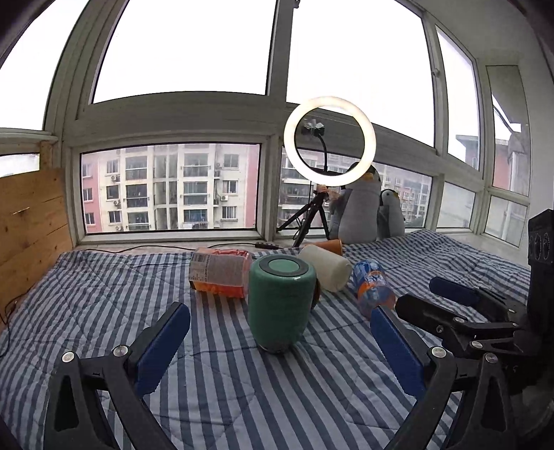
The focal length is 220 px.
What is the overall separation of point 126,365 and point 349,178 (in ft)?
1.974

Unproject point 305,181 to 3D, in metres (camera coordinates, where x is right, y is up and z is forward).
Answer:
(0.098, 0.151, 0.745)

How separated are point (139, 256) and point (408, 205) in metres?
1.113

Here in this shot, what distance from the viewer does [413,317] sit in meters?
0.111

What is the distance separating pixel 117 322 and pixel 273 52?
0.796m

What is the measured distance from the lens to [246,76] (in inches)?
22.47

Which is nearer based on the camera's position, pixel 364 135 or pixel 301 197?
pixel 364 135

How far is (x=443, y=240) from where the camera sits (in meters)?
0.668

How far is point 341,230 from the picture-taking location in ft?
2.313

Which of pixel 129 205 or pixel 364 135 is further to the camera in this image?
pixel 129 205

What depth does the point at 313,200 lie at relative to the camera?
649 mm

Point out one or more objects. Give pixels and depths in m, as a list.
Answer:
- striped blanket (244, 387): 0.191 m
- green cup (279, 303): 0.217 m
- orange packet (220, 271): 0.339 m

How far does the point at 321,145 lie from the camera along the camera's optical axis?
63.8cm

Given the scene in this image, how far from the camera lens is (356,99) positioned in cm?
71.8

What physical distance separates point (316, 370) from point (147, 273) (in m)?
0.384

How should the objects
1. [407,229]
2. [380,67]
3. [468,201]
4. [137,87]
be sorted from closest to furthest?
[137,87] → [380,67] → [407,229] → [468,201]

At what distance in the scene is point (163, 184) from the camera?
0.625m

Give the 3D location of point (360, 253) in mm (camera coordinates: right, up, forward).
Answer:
(249, -81, 615)
